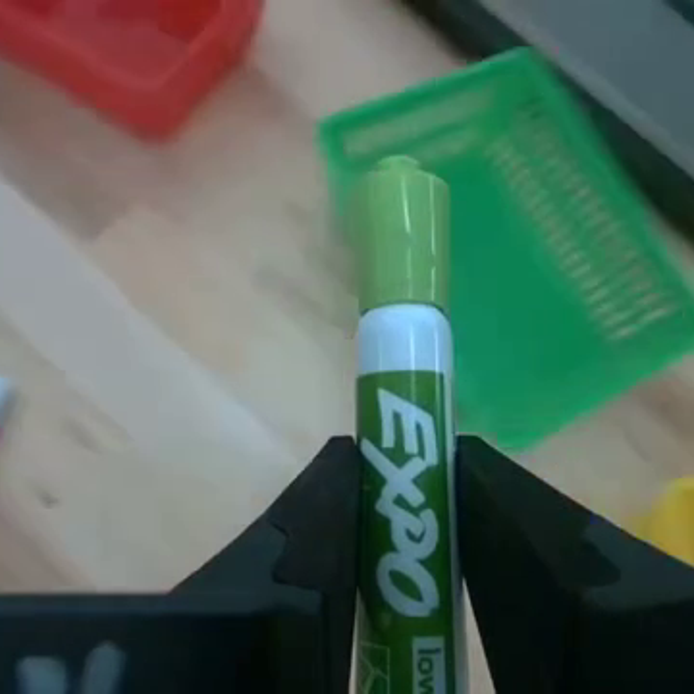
How far apart are the fingertips and the lime-green marker at (x=403, y=463)?
About 1.6 cm

